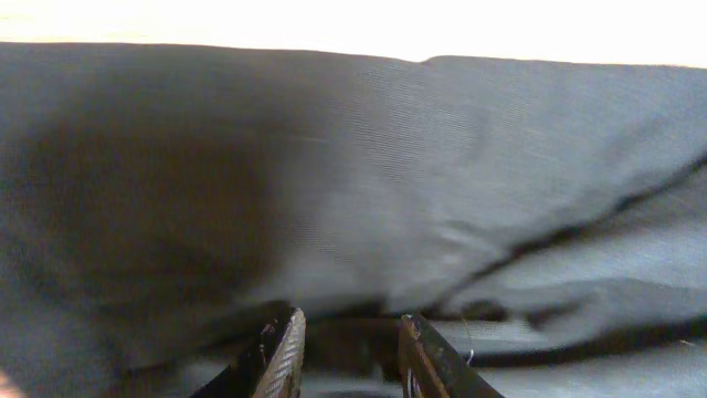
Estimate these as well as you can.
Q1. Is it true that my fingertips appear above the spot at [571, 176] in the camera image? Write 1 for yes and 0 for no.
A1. 0

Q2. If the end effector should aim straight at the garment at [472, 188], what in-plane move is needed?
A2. right: 1.7 inches; up: 0.8 inches

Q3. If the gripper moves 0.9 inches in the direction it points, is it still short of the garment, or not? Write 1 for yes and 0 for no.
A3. 1

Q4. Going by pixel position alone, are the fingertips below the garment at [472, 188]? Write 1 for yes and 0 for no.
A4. 1

